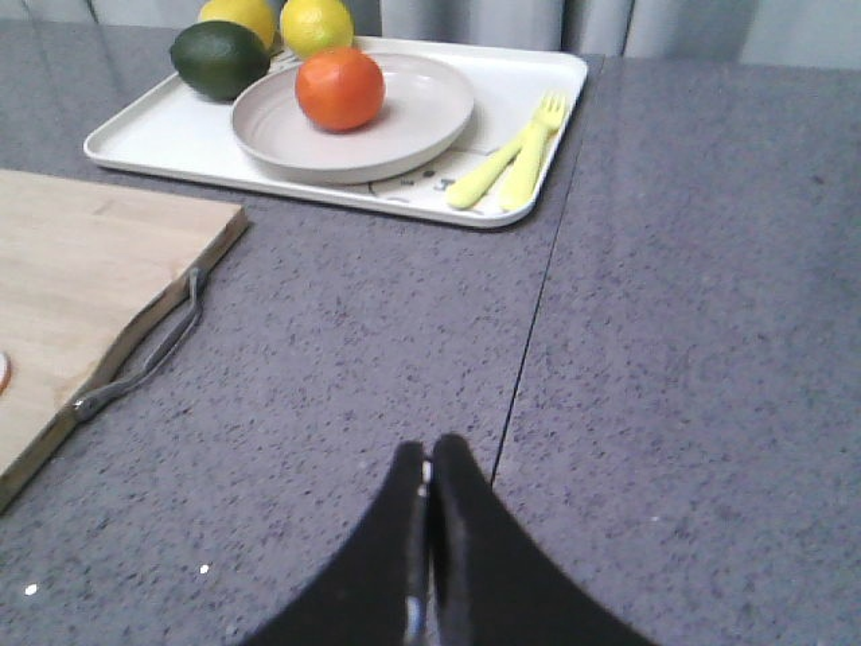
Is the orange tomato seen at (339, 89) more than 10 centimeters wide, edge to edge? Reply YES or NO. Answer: NO
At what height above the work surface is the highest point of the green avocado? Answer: Its top is 6.4 centimeters up.
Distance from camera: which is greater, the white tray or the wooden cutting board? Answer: The farther one is the white tray.
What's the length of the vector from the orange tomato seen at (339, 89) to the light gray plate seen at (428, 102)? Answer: About 10.4 centimeters, straight-line.
